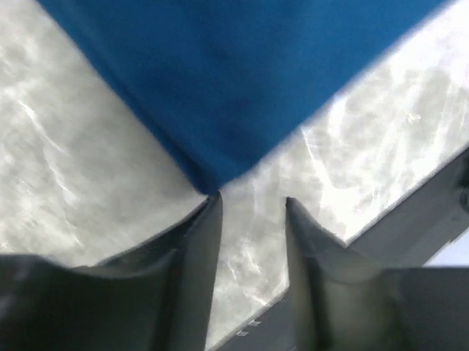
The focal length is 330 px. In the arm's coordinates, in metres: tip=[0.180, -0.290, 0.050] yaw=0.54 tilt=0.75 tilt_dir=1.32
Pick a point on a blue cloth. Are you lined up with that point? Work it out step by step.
Blue cloth: pixel (223, 53)
Spot straight below the gripper: (221, 177)
Gap right in the image ≈ 0.004 m
Gap up in the image ≈ 0.063 m
Image right, in the arm's axes = (cos(yaw), sin(yaw)) = (cos(0.54), sin(0.54)) = (0.858, 0.514)
Image up, in the arm's axes = (-sin(yaw), cos(yaw)) = (-0.514, 0.858)
Move = gap right × image right + gap up × image up = 0.004 × (0.858, 0.514) + 0.063 × (-0.514, 0.858) = (-0.029, 0.056) m
Goal = tip + move = (0.180, -0.290) + (-0.029, 0.056) = (0.151, -0.234) m
Distance to move = √((-0.029)² + 0.056²) = 0.063 m
Lined up (within 0.02 m)? 0.063 ≥ 0.02, so no
